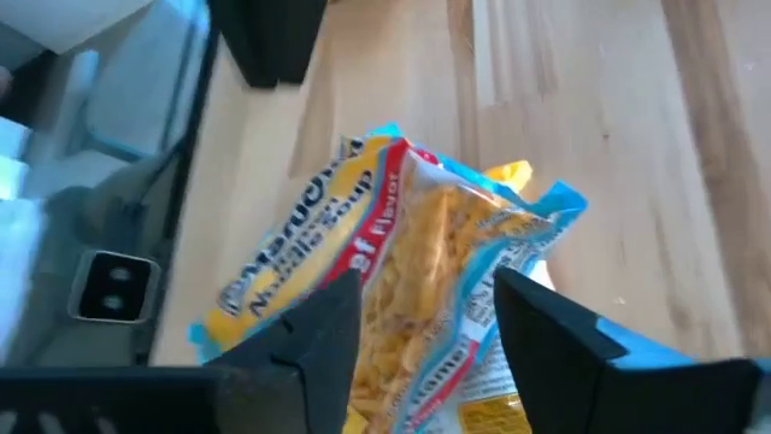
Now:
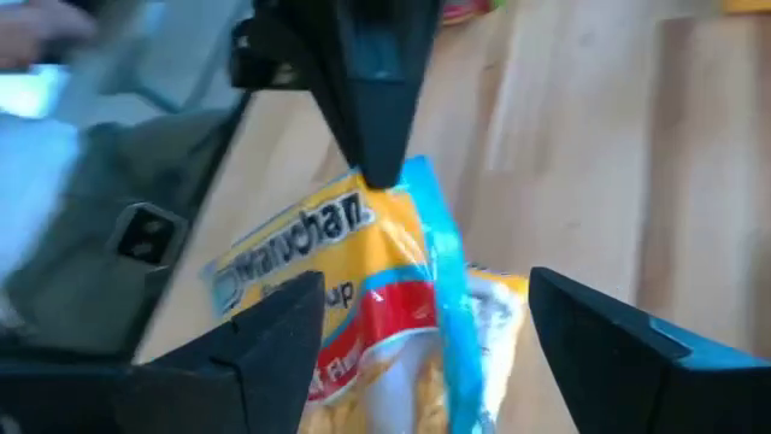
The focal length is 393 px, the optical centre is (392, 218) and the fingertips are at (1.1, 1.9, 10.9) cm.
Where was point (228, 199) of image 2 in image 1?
[200, 227]
